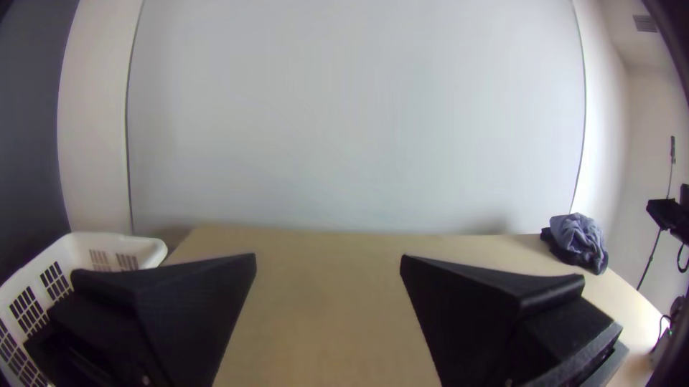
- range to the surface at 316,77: 58.6 cm
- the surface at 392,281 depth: 40.8 cm
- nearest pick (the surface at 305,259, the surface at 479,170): the surface at 305,259
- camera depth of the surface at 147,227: 68.6 cm
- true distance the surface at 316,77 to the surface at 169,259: 54.4 cm
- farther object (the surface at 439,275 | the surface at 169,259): the surface at 169,259
